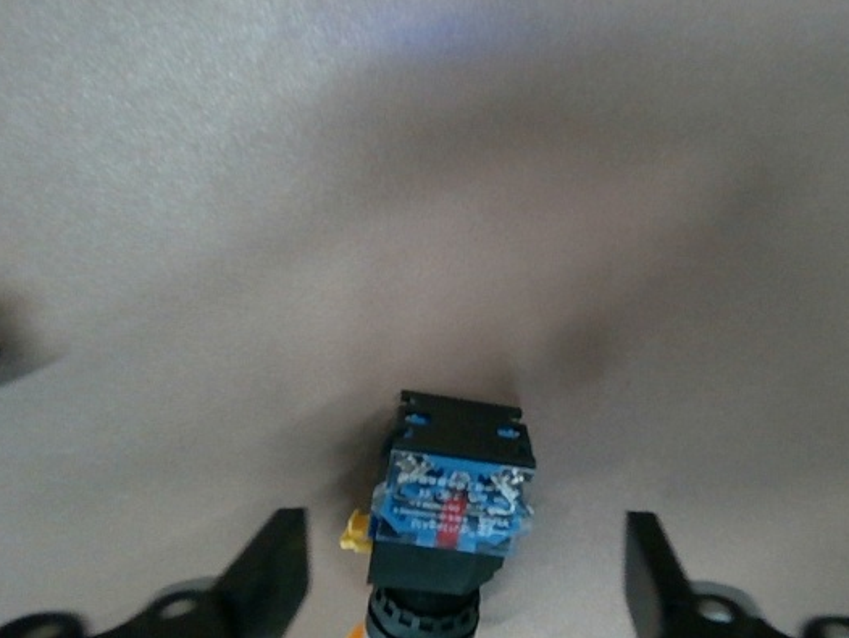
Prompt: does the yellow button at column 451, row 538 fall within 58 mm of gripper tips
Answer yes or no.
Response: yes

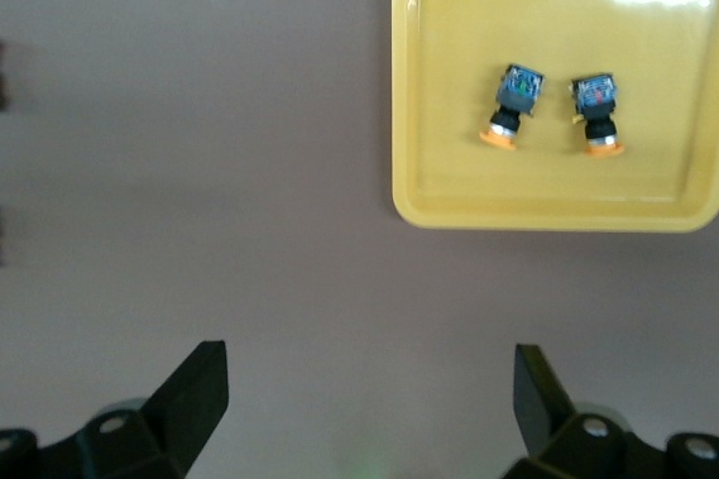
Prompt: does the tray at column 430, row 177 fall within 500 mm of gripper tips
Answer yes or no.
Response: yes

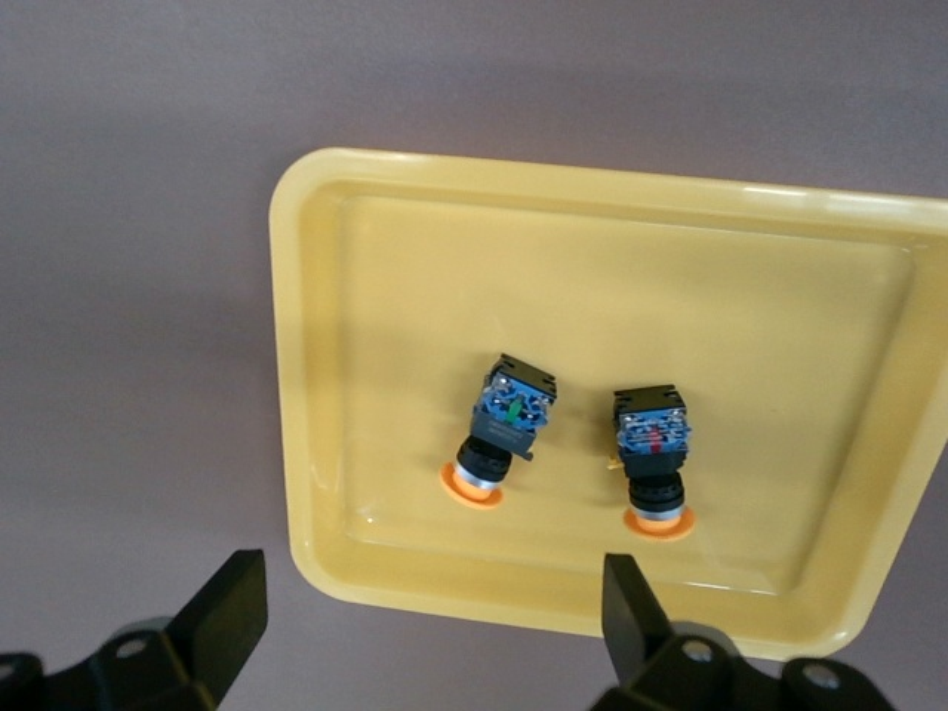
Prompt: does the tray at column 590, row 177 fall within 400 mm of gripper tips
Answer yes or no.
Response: yes

